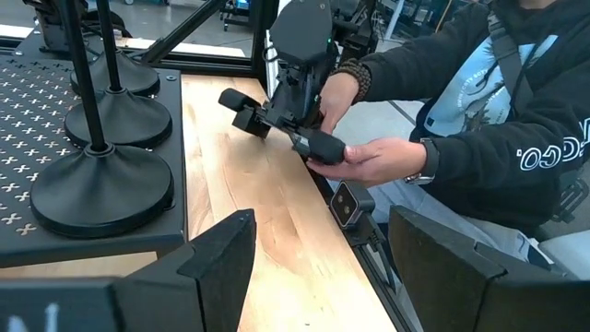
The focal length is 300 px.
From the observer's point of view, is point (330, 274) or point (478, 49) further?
point (478, 49)

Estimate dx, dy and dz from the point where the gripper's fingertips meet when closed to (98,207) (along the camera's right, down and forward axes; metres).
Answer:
(-0.108, 0.000, 0.036)

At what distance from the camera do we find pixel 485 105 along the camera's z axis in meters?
0.473

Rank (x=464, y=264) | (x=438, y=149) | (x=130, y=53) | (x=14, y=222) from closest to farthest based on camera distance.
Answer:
(x=464, y=264)
(x=14, y=222)
(x=438, y=149)
(x=130, y=53)

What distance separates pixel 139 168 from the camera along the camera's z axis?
0.537 feet

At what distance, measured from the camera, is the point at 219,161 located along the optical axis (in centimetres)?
42.5

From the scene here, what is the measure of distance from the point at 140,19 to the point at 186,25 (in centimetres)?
322.8

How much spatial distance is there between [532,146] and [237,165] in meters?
0.385

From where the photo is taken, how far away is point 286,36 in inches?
11.08

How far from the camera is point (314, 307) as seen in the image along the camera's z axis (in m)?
0.286

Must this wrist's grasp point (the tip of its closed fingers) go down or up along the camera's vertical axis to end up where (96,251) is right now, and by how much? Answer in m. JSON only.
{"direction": "down", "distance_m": 0.022}

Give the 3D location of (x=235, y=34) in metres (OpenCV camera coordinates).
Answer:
(-0.705, -1.522, 3.375)

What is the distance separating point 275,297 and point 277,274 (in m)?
0.025

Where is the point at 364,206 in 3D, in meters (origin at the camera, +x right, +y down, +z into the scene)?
(0.077, 0.043, 0.341)

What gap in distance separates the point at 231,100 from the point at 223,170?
0.096 meters

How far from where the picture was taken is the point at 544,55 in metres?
0.415

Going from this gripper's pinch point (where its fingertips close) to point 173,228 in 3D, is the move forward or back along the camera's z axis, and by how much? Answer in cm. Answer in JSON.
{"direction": "forward", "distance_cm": 5.2}

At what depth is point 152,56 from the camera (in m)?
0.575

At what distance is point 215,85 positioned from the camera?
1.980ft

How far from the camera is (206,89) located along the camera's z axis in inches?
22.93

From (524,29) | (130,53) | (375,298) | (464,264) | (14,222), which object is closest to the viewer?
(464,264)

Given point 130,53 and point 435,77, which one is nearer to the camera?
point 435,77

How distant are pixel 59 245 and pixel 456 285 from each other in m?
0.167

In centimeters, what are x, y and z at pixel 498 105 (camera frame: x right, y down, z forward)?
(31.1, -9.8, 45.8)

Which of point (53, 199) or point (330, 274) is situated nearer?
point (53, 199)

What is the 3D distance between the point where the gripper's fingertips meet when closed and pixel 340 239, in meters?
0.263

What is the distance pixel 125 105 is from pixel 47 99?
72 mm
